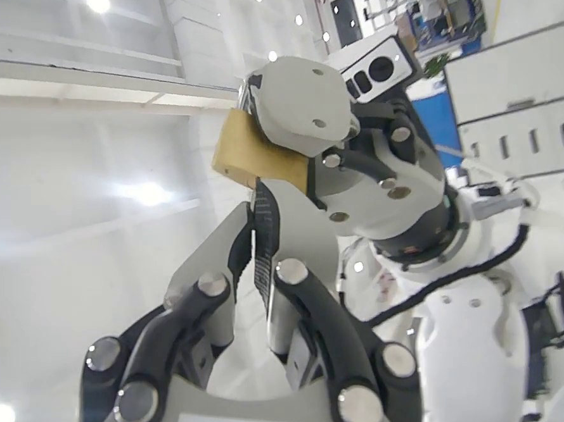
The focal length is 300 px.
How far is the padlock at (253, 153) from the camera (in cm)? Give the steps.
True size ≈ 4.6 cm
Opposite edges: (219, 136), (307, 180)
Size in pixels = √((307 − 219)² + (180 − 136)²) = 98 px
Distance from the camera = focal length × true size ÷ size in pixels = 300 × 4.6 ÷ 98 = 14.1 cm
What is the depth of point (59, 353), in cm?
317.9
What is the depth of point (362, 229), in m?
0.196
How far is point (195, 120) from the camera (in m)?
4.589
